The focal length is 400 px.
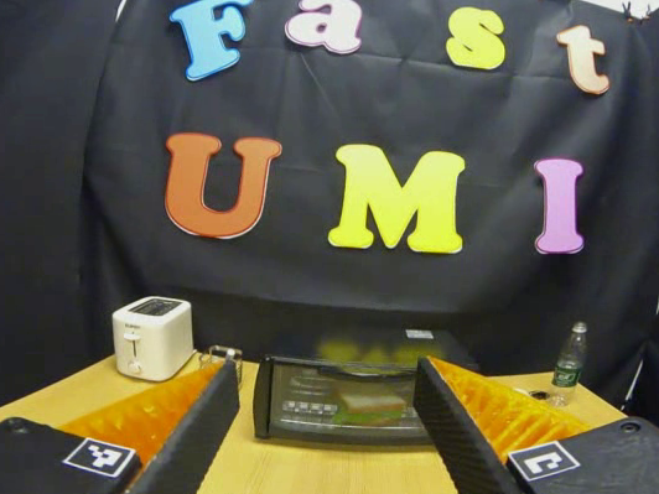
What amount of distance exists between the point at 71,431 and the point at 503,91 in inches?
46.04

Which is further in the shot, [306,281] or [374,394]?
[306,281]

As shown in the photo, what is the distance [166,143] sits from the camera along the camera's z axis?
0.950 m

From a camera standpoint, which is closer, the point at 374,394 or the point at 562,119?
the point at 374,394

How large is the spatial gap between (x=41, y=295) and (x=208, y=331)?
1.489ft

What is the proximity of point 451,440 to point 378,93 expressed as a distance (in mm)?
1006

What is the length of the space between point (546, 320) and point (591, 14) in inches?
44.49

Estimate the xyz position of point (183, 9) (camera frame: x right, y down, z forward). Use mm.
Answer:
(-449, -789, 924)

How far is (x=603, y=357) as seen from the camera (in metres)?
0.891

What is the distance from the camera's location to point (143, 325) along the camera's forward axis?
0.670 meters

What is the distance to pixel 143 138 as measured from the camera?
92.7 cm

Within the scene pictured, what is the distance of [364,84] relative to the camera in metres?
0.959

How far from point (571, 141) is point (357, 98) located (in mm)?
613

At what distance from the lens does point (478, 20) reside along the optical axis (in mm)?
949

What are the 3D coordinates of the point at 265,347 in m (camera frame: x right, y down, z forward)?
(-0.154, 0.281, 0.931)

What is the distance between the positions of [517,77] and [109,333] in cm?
143.0

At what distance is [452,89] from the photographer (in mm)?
957

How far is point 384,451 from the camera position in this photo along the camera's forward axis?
1.850 ft

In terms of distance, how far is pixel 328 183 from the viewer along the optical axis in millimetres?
956

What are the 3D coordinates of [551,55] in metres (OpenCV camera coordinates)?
(0.675, -0.628, 0.917)
